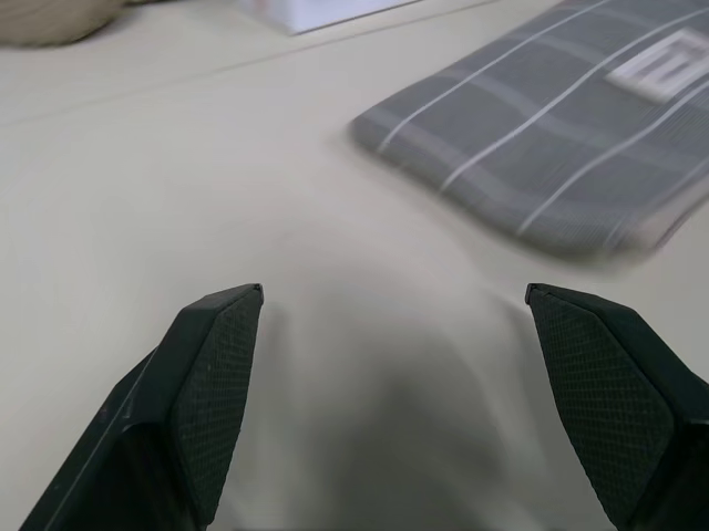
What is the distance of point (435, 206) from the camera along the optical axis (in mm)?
160

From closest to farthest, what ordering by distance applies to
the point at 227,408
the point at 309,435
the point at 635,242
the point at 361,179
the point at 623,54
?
the point at 227,408 < the point at 309,435 < the point at 635,242 < the point at 361,179 < the point at 623,54

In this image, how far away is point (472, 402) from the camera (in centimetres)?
10.7

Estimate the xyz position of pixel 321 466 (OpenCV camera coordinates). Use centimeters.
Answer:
(-0.7, 4.5, 9.8)

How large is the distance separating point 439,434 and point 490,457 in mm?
12

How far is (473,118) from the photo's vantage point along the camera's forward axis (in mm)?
188

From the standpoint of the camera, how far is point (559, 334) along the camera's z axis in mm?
89

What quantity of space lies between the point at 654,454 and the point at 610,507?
0.61 inches

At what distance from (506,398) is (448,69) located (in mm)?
181

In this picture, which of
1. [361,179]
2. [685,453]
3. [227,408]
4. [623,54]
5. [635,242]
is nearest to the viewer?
[685,453]

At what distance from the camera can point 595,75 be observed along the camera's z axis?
0.678 feet

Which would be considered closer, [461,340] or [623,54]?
[461,340]

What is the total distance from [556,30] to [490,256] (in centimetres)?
18.6

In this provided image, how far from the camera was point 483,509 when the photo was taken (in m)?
0.09

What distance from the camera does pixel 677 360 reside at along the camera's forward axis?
0.213 feet

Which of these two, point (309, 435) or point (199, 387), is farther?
point (309, 435)

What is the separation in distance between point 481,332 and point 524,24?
235 mm

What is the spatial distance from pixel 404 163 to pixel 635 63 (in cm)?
13.5

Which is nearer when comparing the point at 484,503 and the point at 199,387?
the point at 199,387

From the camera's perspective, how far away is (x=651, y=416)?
0.06 m

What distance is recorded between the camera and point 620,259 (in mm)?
134

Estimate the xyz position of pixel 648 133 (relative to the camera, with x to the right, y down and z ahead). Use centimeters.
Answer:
(11.8, -5.3, 17.3)

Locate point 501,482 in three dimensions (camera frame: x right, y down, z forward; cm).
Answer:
(3.2, 4.8, 9.5)
